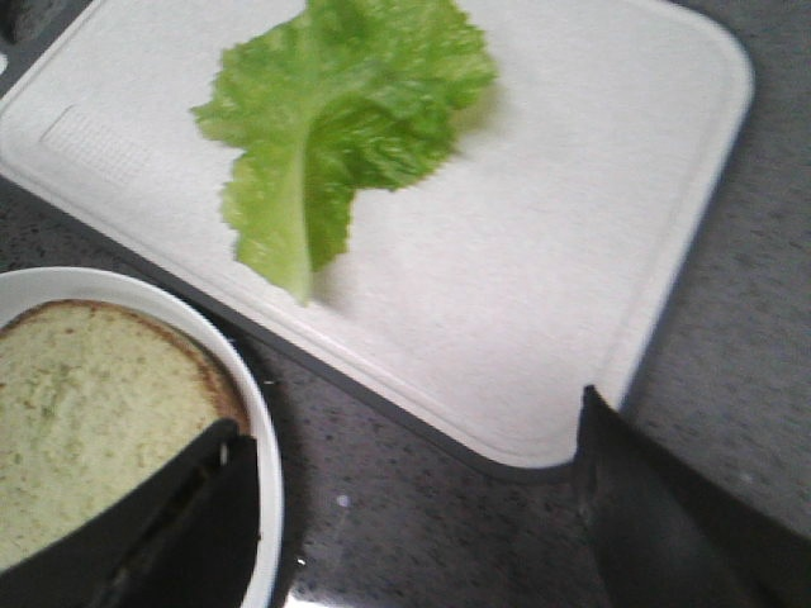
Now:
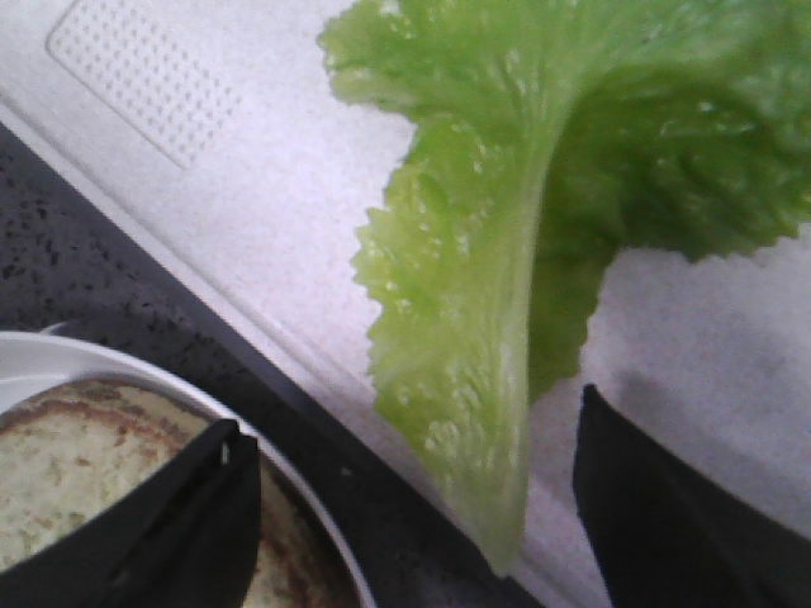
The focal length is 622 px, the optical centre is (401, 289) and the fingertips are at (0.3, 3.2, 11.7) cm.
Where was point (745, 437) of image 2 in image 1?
[433, 268]
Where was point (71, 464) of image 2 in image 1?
[61, 333]
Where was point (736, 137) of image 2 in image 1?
[392, 129]
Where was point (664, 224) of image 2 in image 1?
[374, 176]
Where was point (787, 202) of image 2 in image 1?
[425, 157]
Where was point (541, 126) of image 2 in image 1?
[299, 132]
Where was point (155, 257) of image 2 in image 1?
[107, 235]
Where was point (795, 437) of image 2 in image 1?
[457, 263]
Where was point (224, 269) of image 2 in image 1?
[147, 234]
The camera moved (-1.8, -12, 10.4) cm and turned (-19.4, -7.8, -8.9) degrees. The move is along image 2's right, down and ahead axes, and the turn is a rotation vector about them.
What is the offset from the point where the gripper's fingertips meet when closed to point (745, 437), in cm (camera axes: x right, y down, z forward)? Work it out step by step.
In image 1: (433, 268)
Lens distortion: small
Corrected for the turn = (433, 268) rotated by (19.4, 7.8, 8.9) degrees = (546, 57)
Parallax in y = 57 − 437 = -380 px
Pixels from centre = 57 − 289 = -232 px
Depth = (focal length × move down − pixels from centre × move ahead) ÷ parallax = (622 × (-12) − (-232) × 10.4) ÷ (-380) = (-7464 − (-2412.8)) ÷ (-380) = -5051.2 ÷ (-380) = 13.3 cm
Right of the camera = (x − centre x) × depth ÷ focal length = (745 − 401) × 13.3 ÷ 622 = 7.4 cm
Down from the camera = (y − centre y) × depth ÷ focal length = (437 − 289) × 13.3 ÷ 622 = 3.2 cm
From the fingertips = (right, down, depth) − fingertips = (7.4, 3.2, 13.3) − (0.3, 3.2, 11.7) = (7.1, 0.0, 1.6) cm
Between the fingers? no
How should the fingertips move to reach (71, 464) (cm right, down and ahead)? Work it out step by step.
In image 1: (61, 333)
Lens distortion: small
Corrected for the turn = (61, 333) rotated by (19.4, 7.8, 8.9) degrees = (165, 76)
Parallax in y = 76 − 464 = -388 px
Pixels from centre = 76 − 289 = -213 px
Depth = (focal length × move down − pixels from centre × move ahead) ÷ parallax = (622 × (-12) − (-213) × 10.4) ÷ (-388) = (-7464 − (-2215.2)) ÷ (-388) = -5248.8 ÷ (-388) = 13.5 cm
Right of the camera = (x − centre x) × depth ÷ focal length = (71 − 401) × 13.5 ÷ 622 = -7.2 cm
Down from the camera = (y − centre y) × depth ÷ focal length = (464 − 289) × 13.5 ÷ 622 = 3.8 cm
From the fingertips = (right, down, depth) − fingertips = (-7.2, 3.8, 13.5) − (0.3, 3.2, 11.7) = (-7.5, 0.6, 1.8) cm
Between the fingers? no
